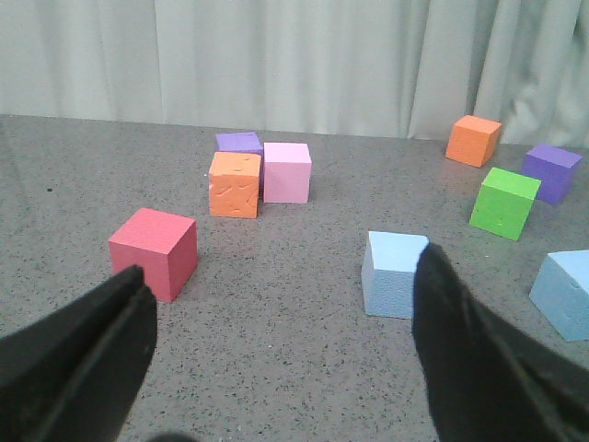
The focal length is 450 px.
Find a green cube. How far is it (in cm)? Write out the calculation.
Position in the image: (506, 197)
Edge pixels: (494, 233), (514, 173)
Span in pixels = √((514 − 494)² + (233 − 173)²) = 63 px
Actual span ≈ 8.1 cm
Depth = focal length × actual span / span in pixels = 450 × 8.1 / 63 = 57.9 cm
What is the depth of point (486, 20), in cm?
73.0
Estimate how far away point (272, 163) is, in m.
0.574
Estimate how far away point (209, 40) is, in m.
0.736
